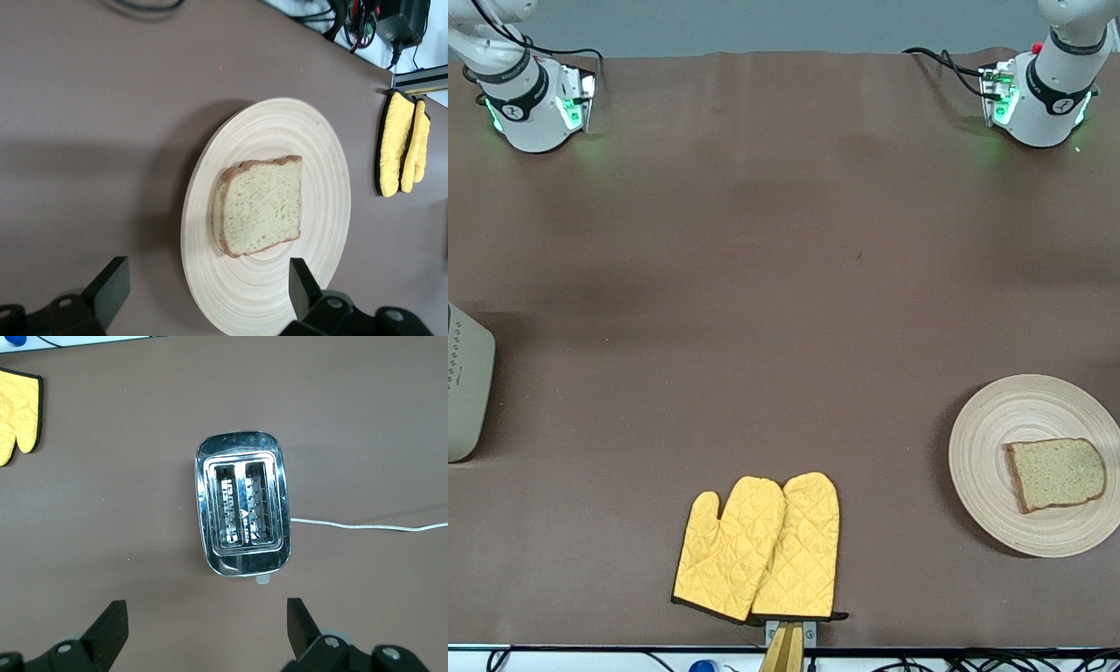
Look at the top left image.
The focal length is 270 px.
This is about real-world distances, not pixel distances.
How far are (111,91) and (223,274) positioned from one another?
8.93 inches

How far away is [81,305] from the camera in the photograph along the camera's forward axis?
0.104m

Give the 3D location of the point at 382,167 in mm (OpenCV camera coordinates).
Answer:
(329, -7, 567)

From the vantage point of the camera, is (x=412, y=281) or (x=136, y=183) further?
(x=412, y=281)

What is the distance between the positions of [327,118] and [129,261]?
378mm

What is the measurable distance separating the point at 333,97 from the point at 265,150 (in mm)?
211

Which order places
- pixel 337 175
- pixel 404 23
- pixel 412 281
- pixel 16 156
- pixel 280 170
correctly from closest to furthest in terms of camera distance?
pixel 16 156 → pixel 280 170 → pixel 337 175 → pixel 404 23 → pixel 412 281

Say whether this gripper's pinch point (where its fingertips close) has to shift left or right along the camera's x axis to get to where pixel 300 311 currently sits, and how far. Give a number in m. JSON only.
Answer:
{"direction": "right", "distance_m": 0.044}

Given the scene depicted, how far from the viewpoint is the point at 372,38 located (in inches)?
21.90

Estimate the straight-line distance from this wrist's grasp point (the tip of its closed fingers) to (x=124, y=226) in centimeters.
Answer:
13.5

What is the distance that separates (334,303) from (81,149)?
228 mm

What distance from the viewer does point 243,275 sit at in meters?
0.337

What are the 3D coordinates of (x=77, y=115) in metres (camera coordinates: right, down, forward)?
(-0.130, -0.049, 0.236)

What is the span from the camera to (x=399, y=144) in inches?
24.15

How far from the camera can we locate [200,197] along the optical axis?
27.4cm

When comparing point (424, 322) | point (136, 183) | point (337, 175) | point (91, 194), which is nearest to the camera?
point (91, 194)

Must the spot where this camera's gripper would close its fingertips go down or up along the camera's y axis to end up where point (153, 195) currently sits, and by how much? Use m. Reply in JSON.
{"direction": "up", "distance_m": 0.037}

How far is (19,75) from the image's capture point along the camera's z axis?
0.690ft

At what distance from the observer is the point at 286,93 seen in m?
0.399

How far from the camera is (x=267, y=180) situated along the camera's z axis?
1.073 feet

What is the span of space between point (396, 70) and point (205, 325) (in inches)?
26.16

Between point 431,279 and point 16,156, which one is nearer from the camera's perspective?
point 16,156

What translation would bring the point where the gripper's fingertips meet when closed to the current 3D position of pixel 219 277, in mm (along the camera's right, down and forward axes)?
(3, 58, 142)

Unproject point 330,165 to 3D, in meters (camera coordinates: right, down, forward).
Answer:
(0.159, -0.008, 0.413)

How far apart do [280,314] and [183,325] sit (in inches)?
5.48

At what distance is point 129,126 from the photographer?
26.4 centimetres

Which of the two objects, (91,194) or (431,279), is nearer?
(91,194)
